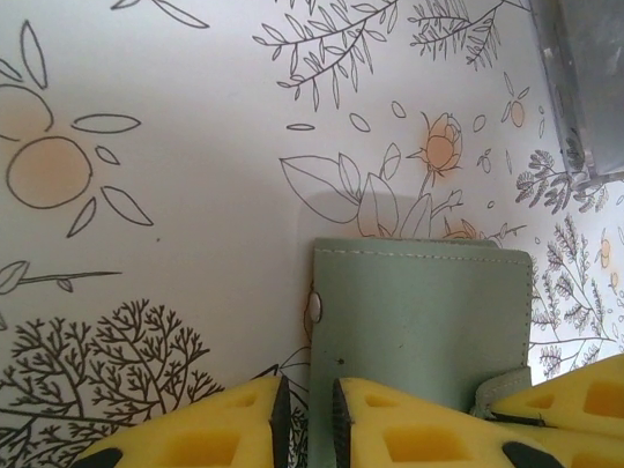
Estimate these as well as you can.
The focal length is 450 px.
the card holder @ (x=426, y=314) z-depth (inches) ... 4
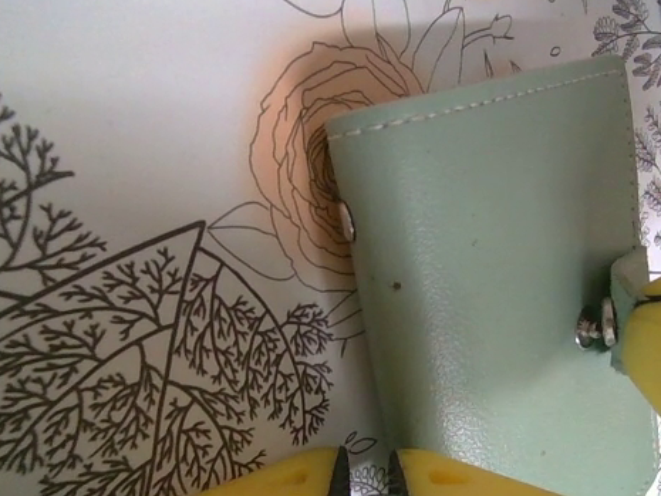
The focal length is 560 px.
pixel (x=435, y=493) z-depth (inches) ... 3
